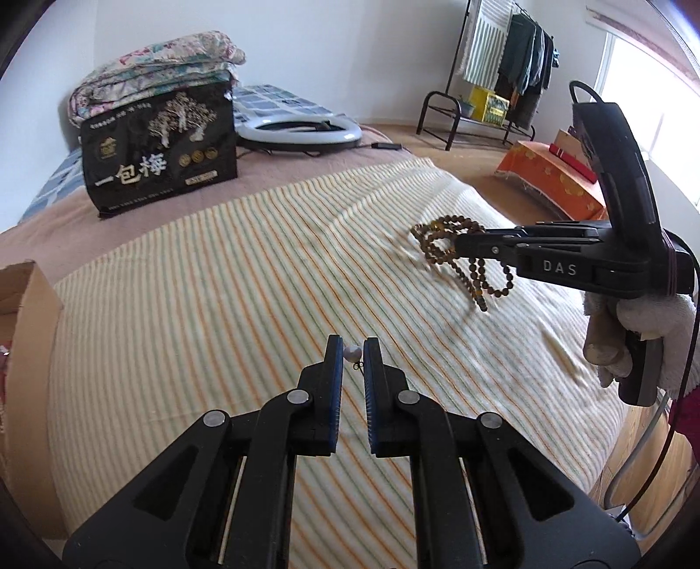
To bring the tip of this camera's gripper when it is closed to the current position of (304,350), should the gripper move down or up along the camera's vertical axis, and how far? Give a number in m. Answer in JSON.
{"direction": "down", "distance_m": 0.020}

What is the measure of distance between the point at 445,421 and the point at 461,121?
2.608m

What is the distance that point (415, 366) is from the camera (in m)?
0.198

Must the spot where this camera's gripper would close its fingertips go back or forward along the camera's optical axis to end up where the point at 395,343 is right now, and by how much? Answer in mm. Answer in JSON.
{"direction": "forward", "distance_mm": 79}

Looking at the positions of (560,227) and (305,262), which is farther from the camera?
(305,262)

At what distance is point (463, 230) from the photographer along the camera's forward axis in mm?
216

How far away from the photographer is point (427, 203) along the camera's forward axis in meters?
0.360

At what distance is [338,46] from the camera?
1.242 m

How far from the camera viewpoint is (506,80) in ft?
5.281

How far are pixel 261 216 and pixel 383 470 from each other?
274mm

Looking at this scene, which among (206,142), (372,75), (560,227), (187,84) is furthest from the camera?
(372,75)

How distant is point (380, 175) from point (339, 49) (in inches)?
60.77

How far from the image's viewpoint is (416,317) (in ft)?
0.757

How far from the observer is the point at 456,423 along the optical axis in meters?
0.070

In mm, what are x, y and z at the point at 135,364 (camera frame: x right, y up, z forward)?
(-169, -69, 153)

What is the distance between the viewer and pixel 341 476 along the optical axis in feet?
0.443

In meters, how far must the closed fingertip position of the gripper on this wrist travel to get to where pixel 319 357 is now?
0.070

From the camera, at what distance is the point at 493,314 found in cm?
24.5

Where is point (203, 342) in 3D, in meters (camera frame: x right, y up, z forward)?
(-0.113, -0.051, 0.181)

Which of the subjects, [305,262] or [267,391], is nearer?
[267,391]

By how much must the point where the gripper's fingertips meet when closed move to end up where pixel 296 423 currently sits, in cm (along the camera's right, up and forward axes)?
(-1.6, -1.0, -5.9)

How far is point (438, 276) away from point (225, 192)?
0.293 meters

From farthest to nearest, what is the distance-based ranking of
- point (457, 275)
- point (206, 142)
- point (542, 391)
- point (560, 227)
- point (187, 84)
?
point (187, 84) → point (206, 142) → point (457, 275) → point (542, 391) → point (560, 227)

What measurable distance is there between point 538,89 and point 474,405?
102.85 inches

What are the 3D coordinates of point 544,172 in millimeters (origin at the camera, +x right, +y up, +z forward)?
(1127, 600, 1181)

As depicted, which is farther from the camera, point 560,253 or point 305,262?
point 305,262

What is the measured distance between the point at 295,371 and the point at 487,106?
2.279 metres
